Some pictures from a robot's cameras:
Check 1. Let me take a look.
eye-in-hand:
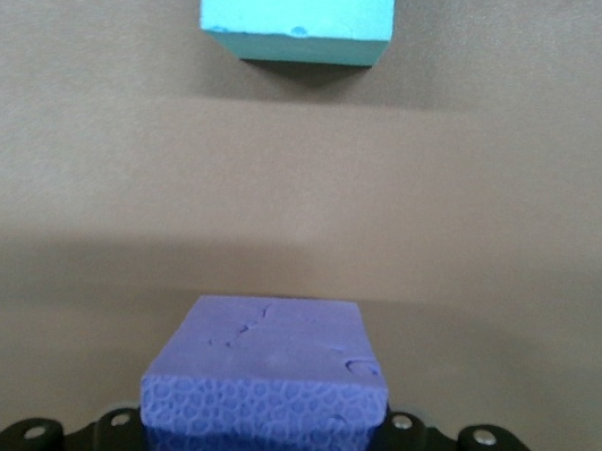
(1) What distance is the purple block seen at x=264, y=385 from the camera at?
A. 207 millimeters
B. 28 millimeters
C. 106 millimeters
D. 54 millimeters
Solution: C
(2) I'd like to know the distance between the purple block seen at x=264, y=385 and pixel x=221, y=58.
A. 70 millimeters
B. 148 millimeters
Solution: B
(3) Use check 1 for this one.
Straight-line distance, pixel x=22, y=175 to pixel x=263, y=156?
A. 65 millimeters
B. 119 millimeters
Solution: B
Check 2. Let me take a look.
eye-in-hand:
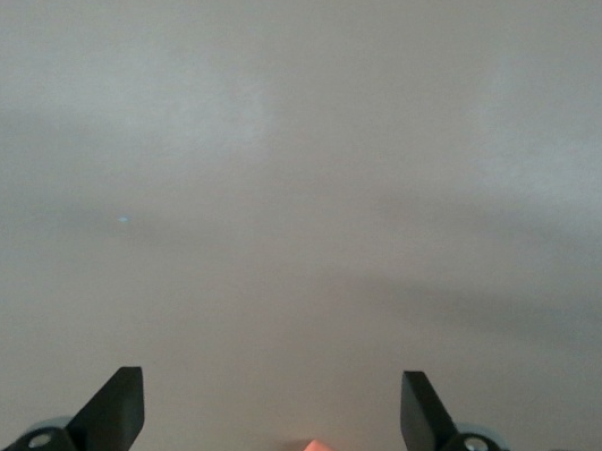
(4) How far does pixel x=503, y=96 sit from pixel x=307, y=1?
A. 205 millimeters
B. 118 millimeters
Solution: A
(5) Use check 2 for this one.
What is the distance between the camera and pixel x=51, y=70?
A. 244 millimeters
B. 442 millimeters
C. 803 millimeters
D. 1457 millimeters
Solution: B
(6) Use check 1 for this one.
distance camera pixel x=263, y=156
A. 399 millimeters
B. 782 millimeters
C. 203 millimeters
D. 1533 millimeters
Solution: C
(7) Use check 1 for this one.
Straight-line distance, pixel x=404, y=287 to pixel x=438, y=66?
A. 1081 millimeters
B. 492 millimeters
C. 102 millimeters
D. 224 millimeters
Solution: C
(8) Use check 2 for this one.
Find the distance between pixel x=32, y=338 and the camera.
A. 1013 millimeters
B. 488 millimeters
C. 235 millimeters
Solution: B
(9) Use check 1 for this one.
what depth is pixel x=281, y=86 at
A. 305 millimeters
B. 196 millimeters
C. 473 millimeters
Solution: B
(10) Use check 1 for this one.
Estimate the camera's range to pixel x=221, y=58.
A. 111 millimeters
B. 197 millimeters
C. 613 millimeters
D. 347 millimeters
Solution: B
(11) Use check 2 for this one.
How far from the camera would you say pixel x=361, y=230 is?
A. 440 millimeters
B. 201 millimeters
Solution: A
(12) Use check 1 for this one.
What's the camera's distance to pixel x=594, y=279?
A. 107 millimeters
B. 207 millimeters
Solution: B
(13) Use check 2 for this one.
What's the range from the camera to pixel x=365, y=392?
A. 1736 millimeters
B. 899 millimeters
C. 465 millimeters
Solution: C
